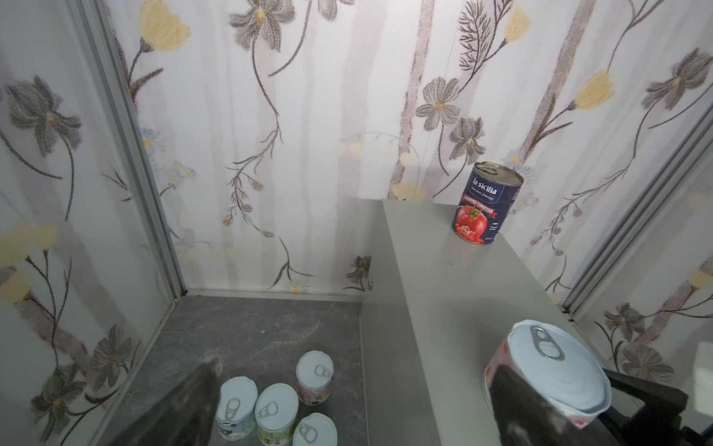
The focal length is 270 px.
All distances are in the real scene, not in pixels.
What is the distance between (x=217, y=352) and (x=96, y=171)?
0.408 meters

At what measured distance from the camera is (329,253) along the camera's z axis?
739 mm

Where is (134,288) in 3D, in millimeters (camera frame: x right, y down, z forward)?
(-488, 134, 593)

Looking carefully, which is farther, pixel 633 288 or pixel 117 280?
pixel 633 288

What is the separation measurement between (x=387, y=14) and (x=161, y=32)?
38.6 centimetres

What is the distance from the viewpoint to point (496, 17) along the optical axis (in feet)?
1.601

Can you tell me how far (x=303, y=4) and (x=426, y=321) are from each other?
502mm

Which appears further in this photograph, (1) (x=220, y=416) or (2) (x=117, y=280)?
(2) (x=117, y=280)

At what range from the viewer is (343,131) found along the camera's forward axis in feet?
1.880

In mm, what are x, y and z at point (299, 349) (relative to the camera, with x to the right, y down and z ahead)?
(-134, 279, 639)

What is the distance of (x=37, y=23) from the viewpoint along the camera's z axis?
1.181ft

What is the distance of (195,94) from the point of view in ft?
1.662

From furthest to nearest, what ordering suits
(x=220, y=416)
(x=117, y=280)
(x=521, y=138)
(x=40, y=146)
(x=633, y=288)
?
(x=633, y=288)
(x=521, y=138)
(x=117, y=280)
(x=220, y=416)
(x=40, y=146)

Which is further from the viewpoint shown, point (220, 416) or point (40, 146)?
point (220, 416)

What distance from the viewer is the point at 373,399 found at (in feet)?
1.625

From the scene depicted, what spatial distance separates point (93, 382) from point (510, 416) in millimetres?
714

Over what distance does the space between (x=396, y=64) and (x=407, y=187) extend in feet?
0.827

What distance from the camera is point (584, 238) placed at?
0.782m

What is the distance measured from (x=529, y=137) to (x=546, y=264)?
409 mm

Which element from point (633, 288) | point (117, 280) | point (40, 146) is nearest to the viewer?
point (40, 146)

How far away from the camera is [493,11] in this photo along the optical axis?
0.483 meters

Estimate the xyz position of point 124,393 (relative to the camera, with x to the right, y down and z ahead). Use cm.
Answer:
(-45.9, 31.4, 53.4)

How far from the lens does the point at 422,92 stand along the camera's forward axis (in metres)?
0.546
